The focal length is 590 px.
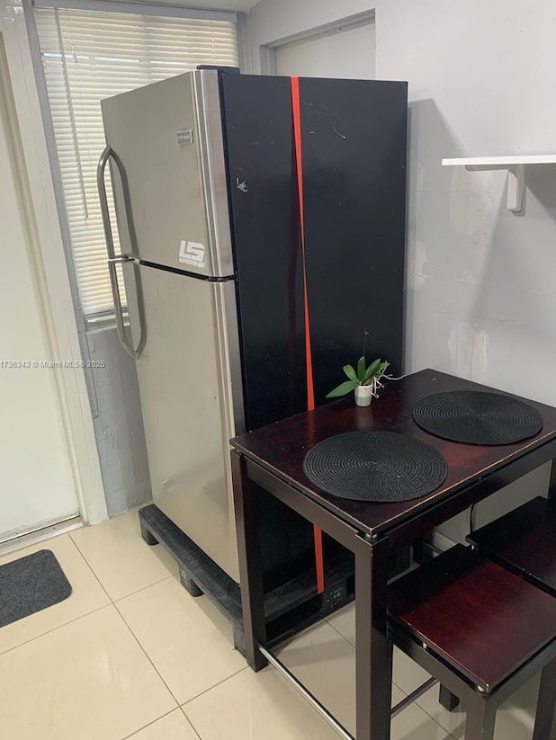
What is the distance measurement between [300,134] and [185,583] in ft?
5.29

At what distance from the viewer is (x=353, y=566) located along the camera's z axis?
6.68ft

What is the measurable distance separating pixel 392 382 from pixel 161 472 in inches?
38.7

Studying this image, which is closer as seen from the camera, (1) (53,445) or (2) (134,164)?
(2) (134,164)

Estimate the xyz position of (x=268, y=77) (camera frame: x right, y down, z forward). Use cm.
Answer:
(-2, -77, 154)

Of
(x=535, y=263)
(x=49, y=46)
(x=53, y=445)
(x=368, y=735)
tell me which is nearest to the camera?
(x=368, y=735)

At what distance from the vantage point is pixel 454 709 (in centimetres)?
167

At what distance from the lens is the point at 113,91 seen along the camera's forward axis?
224cm

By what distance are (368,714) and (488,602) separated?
382 millimetres

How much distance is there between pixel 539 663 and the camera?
1.26 meters

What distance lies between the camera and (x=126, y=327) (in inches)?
97.6

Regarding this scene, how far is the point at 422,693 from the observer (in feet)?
5.15

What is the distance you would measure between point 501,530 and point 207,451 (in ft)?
2.99

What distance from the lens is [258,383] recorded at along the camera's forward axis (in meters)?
1.74

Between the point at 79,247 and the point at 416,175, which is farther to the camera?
the point at 79,247

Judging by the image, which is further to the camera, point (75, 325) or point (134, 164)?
point (75, 325)

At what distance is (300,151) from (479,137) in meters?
0.55

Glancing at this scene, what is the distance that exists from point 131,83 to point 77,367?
1.14 metres

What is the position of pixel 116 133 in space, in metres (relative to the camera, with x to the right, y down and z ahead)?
(-0.53, -0.77, 1.90)

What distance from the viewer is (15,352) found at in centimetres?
237

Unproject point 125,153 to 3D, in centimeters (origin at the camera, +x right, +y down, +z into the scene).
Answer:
(-49, -70, 188)

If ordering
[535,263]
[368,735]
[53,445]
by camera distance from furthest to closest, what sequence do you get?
[53,445] > [535,263] > [368,735]

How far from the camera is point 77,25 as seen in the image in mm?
2100
